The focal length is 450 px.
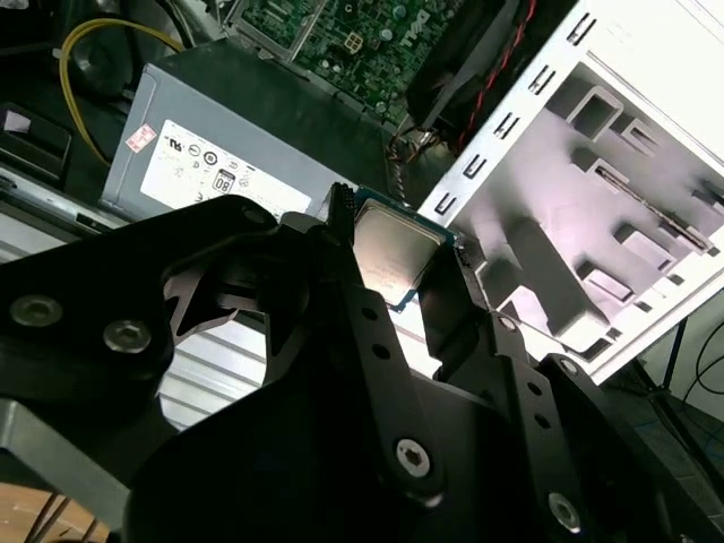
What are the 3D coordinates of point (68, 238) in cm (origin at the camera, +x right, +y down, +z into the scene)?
(-15.1, -1.6, 22.8)

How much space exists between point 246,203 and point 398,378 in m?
0.059

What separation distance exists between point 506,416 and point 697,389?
1.876m

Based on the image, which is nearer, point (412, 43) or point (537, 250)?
point (412, 43)

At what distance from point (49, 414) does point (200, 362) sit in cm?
47.5

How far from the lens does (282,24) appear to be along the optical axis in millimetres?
311

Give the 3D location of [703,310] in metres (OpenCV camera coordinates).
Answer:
(1.033, 0.125, 1.336)

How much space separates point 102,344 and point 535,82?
7.25 inches

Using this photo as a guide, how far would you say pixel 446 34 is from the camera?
0.264 meters

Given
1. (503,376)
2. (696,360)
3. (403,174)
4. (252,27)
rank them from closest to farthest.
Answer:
(503,376)
(403,174)
(252,27)
(696,360)

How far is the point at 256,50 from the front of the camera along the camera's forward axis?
12.35 inches

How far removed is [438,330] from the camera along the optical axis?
0.135m

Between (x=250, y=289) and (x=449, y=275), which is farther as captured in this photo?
(x=449, y=275)

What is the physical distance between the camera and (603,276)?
1.373ft

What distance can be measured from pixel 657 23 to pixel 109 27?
0.396 metres

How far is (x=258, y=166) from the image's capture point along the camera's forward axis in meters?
0.220

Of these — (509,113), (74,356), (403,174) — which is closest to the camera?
(74,356)

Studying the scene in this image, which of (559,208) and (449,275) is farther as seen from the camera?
(559,208)

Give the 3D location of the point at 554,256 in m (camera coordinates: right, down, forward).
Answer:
(0.151, -0.010, 0.347)

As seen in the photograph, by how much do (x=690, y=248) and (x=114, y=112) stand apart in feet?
1.619

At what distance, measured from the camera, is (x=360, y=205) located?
141mm

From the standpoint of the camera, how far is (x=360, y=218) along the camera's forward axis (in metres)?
0.142

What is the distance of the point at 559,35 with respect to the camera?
174 millimetres
